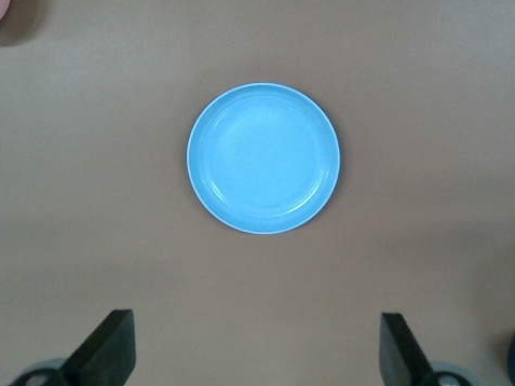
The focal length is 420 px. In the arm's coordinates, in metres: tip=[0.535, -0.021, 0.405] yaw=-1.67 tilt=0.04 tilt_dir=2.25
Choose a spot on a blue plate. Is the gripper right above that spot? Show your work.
Blue plate: pixel (262, 145)
Spot straight below the gripper: (286, 172)
Error right in the picture: about -0.031 m
Error up in the picture: about 0.037 m
Picture right, in the arm's axes = (cos(yaw), sin(yaw)) = (cos(-1.67), sin(-1.67)) = (-0.099, -0.995)
Picture up, in the arm's axes = (-sin(yaw), cos(yaw)) = (0.995, -0.099)
Move = error right * picture right + error up * picture up = -0.031 * (-0.099, -0.995) + 0.037 * (0.995, -0.099) = (0.040, 0.027) m
Target = tip + move = (0.535, -0.021) + (0.040, 0.027) = (0.575, 0.006) m
Distance to move = sqrt(0.040^2 + 0.027^2) = 0.048 m
Lined up (within 0.02 m)? 0.048 >= 0.02, so no
